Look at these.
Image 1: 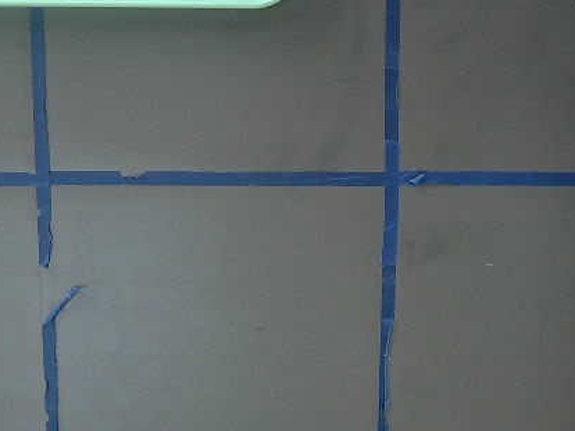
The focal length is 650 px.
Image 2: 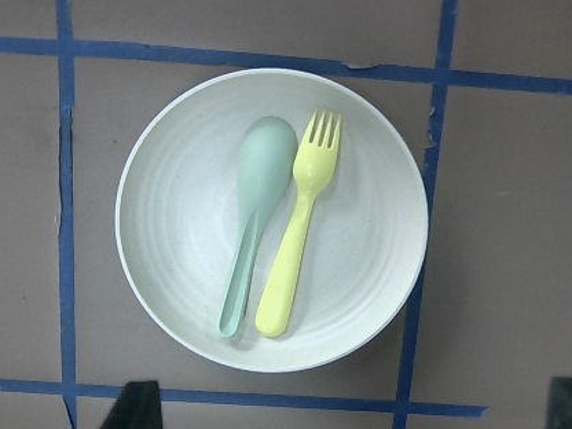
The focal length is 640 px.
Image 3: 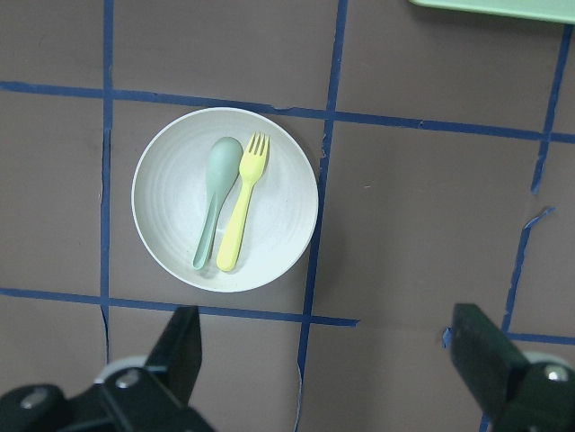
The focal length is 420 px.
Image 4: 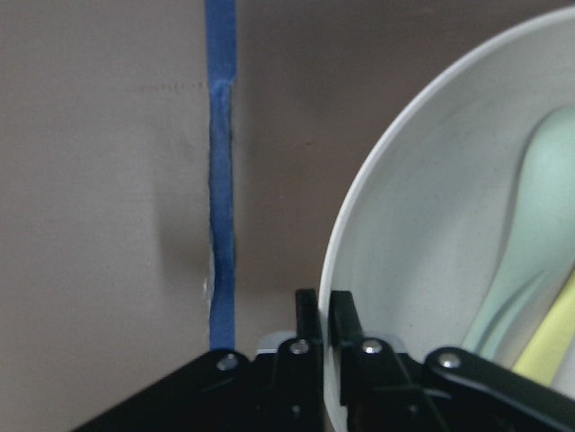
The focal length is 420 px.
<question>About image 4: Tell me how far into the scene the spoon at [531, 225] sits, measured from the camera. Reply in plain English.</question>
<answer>It's roughly 16.9 cm from the lens.</answer>
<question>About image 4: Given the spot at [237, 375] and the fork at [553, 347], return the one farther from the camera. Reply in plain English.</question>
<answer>That would be the fork at [553, 347].</answer>
